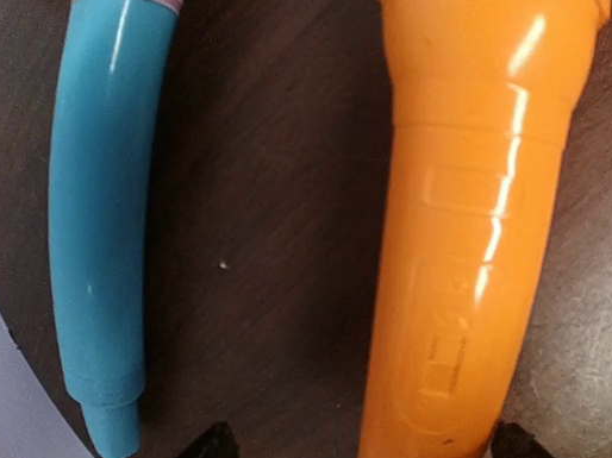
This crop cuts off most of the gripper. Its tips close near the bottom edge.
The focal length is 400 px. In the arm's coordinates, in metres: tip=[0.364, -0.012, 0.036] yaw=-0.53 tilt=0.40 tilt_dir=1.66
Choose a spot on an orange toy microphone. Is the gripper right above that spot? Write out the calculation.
Orange toy microphone: at (492, 25)
Where the gripper would land: (366, 448)
Error right in the image ~ 0.026 m
Error up in the image ~ 0.093 m
Image right, in the arm's axes = (cos(yaw), sin(yaw)) = (cos(-0.53), sin(-0.53)) = (0.863, -0.506)
Image up, in the arm's axes = (-sin(yaw), cos(yaw)) = (0.506, 0.863)
Move = error right * image right + error up * image up = 0.026 * (0.863, -0.506) + 0.093 * (0.506, 0.863) = (0.069, 0.067) m
New position = tip + move = (0.364, -0.012) + (0.069, 0.067) = (0.433, 0.055) m
Distance to move = sqrt(0.069**2 + 0.067**2) = 0.096 m
Lined up (within 0.02 m)? 0.096 >= 0.02, so no
